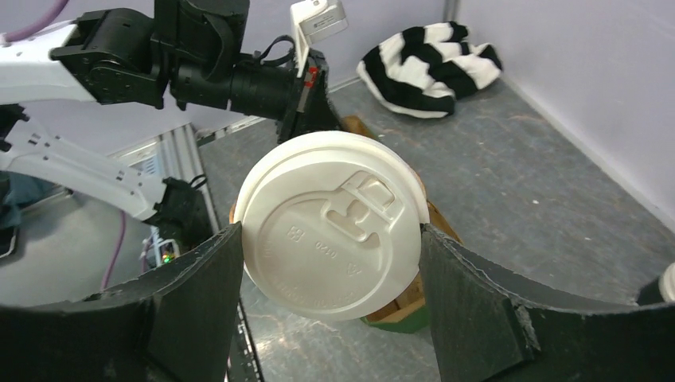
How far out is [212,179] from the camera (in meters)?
0.747

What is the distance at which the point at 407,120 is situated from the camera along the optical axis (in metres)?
0.763

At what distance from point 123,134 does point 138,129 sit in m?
0.034

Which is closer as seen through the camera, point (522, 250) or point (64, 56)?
point (64, 56)

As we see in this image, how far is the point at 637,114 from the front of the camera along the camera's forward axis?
22.54 inches

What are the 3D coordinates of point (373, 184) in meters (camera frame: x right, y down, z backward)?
(0.015, -0.003, -0.136)

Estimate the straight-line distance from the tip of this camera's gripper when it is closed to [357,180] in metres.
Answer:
0.027

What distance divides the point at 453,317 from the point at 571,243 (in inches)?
23.57

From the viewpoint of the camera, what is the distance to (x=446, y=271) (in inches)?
4.21

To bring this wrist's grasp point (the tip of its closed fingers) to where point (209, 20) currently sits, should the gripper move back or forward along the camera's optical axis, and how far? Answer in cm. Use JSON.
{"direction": "forward", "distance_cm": 12.0}

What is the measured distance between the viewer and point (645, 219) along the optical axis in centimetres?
58.2

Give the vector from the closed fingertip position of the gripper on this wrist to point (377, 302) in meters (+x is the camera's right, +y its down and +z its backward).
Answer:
(0.021, 0.033, -0.007)

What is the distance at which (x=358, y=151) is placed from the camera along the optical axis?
135 mm

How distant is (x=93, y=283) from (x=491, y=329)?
30.25 inches

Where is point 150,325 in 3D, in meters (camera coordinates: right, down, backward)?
(-0.037, 0.027, -0.069)

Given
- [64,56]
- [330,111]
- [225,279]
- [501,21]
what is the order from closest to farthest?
[225,279], [64,56], [330,111], [501,21]

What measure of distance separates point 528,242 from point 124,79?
61.9 centimetres

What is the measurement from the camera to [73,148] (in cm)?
46.7

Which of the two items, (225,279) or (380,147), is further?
(380,147)

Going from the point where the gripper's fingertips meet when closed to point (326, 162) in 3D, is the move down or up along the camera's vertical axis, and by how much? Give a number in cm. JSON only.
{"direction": "up", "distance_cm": 2.8}

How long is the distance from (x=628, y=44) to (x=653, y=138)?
6.33 inches

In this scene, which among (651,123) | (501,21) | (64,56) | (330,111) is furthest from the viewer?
(501,21)

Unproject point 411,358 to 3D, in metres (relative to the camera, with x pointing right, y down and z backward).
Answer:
(0.114, 0.251, -0.516)

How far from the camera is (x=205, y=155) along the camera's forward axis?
2.585 feet

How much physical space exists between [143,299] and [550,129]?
81.1 cm

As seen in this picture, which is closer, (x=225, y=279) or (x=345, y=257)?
(x=225, y=279)

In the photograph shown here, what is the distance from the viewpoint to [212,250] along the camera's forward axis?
108mm
